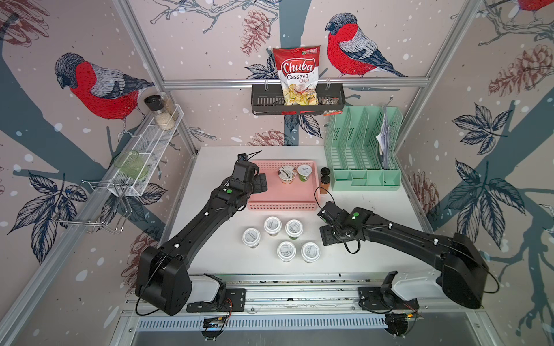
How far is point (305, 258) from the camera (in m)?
0.78
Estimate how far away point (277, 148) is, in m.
1.27
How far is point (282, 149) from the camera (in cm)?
125.8
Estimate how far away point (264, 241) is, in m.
0.89
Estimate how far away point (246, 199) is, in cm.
62.6
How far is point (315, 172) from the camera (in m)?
1.03
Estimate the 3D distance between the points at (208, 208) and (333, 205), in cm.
37.4
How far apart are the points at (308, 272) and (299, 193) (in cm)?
35.7
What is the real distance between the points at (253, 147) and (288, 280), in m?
0.74
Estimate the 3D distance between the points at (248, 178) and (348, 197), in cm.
58.8
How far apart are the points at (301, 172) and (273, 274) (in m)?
0.47
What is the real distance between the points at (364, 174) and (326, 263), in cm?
46.7
